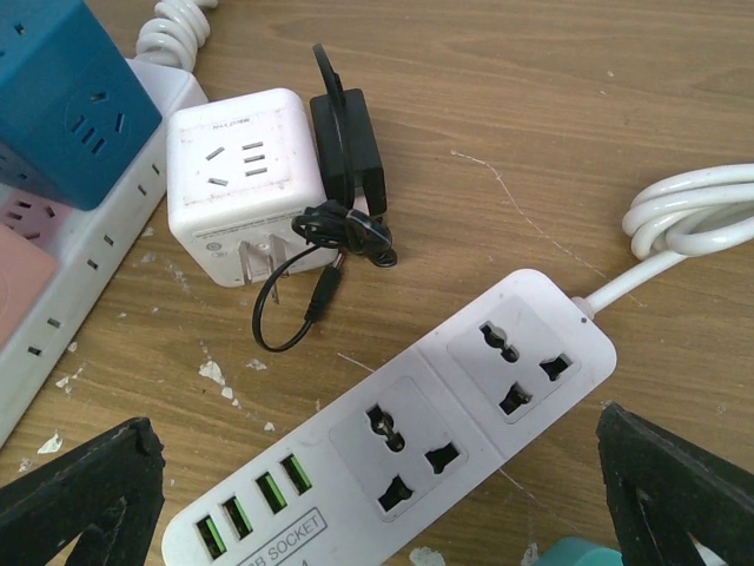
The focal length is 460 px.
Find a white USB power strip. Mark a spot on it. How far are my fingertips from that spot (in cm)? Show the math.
Where the fingertips would meet: pixel (381, 443), depth ≈ 9.6 cm
White USB power strip: pixel (473, 389), depth ≈ 15.5 cm
Forward = object depth − fingertip depth = 15.5 − 9.6 = 5.9 cm
Right of the fingertips ≈ 3.1 cm
Down from the fingertips ≈ 0.2 cm
Straight-line distance = √(forward² + right² + down²) = √(5.9² + 3.1² + 0.2²) = 6.7 cm
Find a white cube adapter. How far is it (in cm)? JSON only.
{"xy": [243, 176], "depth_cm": 16.6}
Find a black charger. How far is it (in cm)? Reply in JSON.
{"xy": [345, 147], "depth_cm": 19.7}
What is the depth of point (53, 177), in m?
0.174
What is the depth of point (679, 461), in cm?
7.1
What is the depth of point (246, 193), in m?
0.162
